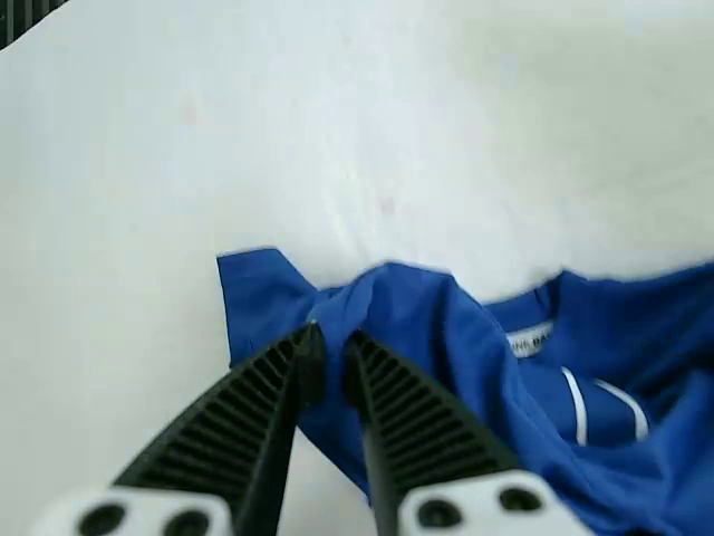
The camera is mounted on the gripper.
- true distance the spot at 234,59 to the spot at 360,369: 27.9cm.
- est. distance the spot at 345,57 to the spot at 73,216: 23.2cm.
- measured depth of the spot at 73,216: 37.1cm.
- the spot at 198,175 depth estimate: 32.5cm.
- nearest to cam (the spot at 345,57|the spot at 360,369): The spot at 360,369.
